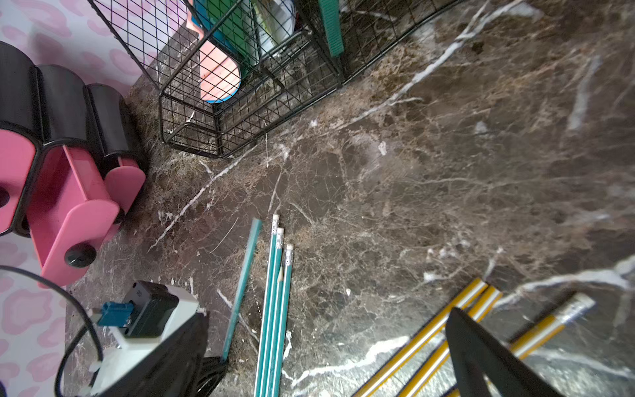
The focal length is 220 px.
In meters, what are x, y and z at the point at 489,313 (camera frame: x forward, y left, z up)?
(0.147, -0.116, -0.071)

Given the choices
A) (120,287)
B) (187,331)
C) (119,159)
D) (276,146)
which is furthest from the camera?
(120,287)

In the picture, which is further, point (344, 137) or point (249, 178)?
point (249, 178)

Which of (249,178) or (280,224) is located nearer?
(280,224)

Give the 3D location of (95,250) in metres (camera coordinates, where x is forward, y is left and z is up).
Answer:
(0.318, 0.314, -0.068)

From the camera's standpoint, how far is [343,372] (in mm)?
191

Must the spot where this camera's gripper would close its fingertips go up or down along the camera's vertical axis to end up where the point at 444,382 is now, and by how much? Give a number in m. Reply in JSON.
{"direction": "down", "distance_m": 0.069}

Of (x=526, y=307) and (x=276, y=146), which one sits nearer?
(x=526, y=307)

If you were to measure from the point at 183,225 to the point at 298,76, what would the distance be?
0.832 ft

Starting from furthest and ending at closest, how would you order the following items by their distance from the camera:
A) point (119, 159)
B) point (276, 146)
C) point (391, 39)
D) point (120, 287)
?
point (120, 287) > point (119, 159) > point (276, 146) > point (391, 39)

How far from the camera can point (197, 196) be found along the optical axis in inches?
12.46

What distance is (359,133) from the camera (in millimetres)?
203

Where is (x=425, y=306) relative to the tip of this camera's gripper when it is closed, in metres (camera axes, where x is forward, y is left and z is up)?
(0.071, -0.077, -0.024)

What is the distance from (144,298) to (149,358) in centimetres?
15.4

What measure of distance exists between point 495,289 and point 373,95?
16.4cm

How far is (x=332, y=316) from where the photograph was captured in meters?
0.200

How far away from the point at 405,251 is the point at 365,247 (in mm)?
32

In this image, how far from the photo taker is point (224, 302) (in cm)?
27.1

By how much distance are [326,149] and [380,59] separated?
8.7 centimetres

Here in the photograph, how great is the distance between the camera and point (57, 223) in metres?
0.373

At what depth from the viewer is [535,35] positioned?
0.147 meters

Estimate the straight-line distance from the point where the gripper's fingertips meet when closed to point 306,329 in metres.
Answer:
0.134

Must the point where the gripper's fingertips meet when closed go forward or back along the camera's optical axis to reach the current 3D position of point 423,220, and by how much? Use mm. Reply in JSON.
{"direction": "forward", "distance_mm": 76}

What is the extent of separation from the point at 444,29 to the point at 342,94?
0.297 feet

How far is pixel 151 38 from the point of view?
42.9 centimetres

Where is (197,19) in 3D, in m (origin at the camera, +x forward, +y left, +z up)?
(0.198, 0.104, 0.149)

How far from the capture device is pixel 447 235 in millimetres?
162
